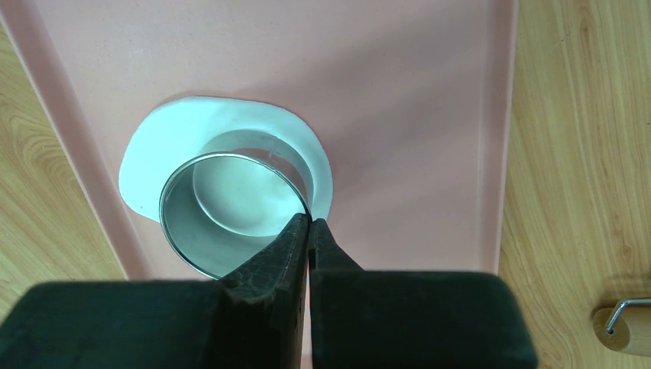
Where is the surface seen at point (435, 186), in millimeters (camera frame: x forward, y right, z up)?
(186, 64, -2)

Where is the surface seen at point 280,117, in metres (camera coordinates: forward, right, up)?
(0.166, -0.021, 0.033)

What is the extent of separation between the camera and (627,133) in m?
0.177

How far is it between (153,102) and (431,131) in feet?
0.472

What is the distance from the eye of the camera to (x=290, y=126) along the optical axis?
6.62 inches

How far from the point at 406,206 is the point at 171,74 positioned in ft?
0.469

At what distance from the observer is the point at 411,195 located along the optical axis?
0.617ft

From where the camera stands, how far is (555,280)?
0.710 ft

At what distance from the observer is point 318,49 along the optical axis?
156 mm

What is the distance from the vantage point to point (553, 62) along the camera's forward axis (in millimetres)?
162

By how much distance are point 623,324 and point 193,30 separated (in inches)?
11.76

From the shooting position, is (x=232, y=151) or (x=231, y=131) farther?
(x=231, y=131)

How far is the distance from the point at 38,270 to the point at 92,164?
0.304 feet

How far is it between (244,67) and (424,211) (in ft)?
0.414

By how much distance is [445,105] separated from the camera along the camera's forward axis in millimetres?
168

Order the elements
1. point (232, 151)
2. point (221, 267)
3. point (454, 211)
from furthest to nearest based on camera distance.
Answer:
point (454, 211) > point (221, 267) > point (232, 151)

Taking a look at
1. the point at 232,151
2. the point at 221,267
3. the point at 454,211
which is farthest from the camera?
the point at 454,211

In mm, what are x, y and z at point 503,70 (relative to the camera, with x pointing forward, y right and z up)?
(160, 89, 55)

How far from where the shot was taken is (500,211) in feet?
0.624

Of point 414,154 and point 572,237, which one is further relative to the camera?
point 572,237

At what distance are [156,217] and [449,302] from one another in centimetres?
19.0

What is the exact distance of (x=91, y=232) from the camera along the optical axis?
19.9 cm

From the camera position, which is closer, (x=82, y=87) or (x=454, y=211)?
(x=82, y=87)
